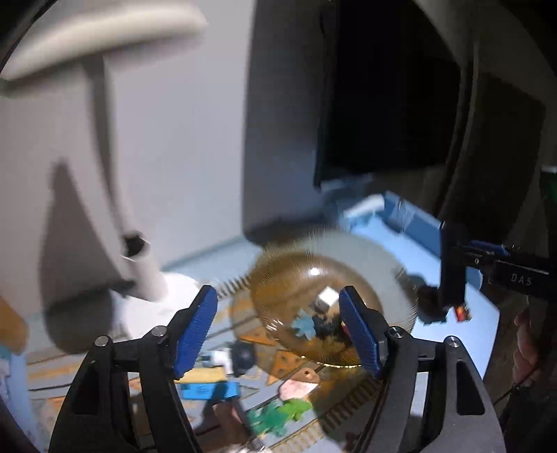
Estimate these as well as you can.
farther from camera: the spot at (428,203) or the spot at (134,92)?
the spot at (428,203)
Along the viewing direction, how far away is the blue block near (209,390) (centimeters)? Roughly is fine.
about 21 centimeters
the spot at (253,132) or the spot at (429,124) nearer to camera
the spot at (253,132)
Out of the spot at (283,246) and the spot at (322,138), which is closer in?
the spot at (322,138)
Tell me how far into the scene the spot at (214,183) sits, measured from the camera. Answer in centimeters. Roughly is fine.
about 36 centimeters
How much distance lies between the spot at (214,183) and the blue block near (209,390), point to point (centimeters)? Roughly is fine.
about 33 centimeters
